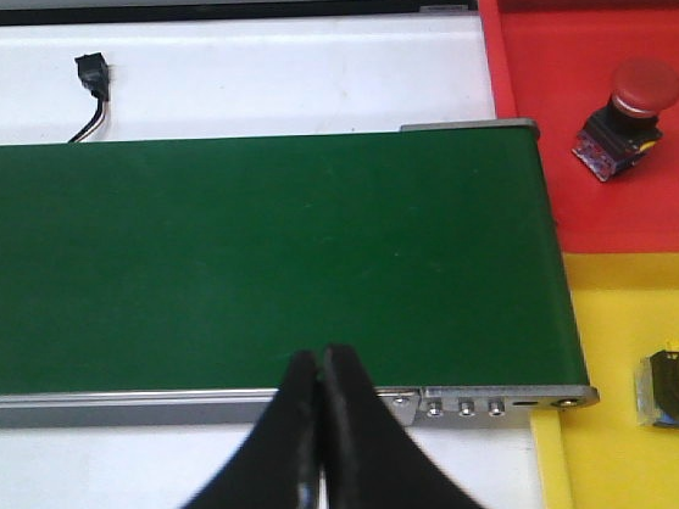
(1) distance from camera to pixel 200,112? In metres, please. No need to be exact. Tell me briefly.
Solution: In camera coordinates, pixel 200,112 has a depth of 0.45 metres.
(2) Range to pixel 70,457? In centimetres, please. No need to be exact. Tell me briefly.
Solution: Pixel 70,457 lies at roughly 34 centimetres from the camera.
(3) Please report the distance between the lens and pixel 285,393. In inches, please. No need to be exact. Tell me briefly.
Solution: In camera coordinates, pixel 285,393 has a depth of 4 inches.
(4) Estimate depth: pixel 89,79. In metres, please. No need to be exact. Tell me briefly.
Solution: From where the picture was taken, pixel 89,79 is about 0.45 metres away.
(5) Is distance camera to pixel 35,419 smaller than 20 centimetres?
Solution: No
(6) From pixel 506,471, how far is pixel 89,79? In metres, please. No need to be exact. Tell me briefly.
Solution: The segment joining pixel 506,471 and pixel 89,79 has a length of 0.39 metres.
